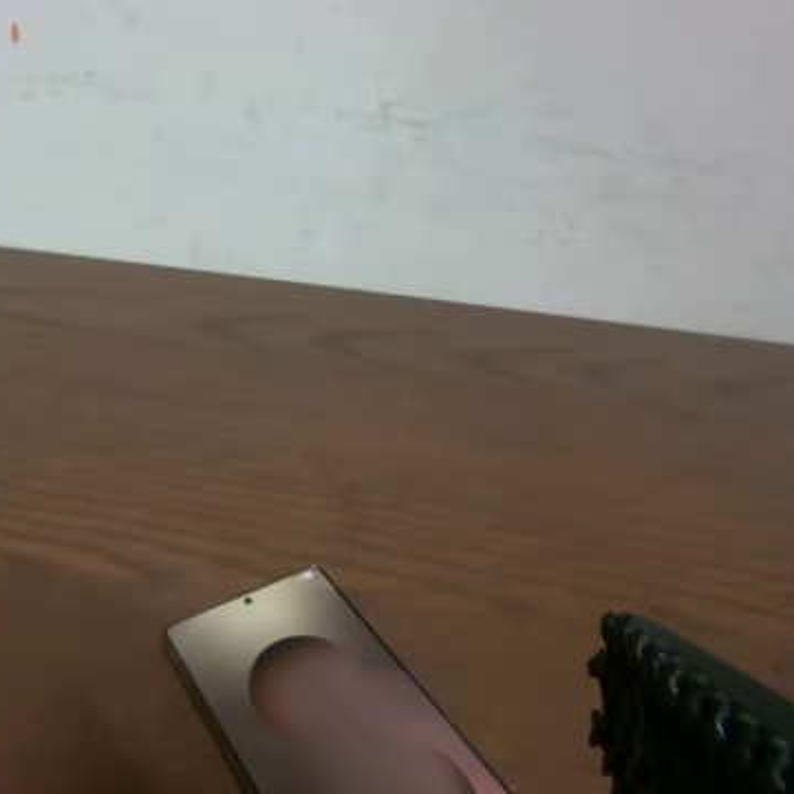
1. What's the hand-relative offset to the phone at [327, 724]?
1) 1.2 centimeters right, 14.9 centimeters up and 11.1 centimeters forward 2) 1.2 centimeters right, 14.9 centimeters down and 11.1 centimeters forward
2)
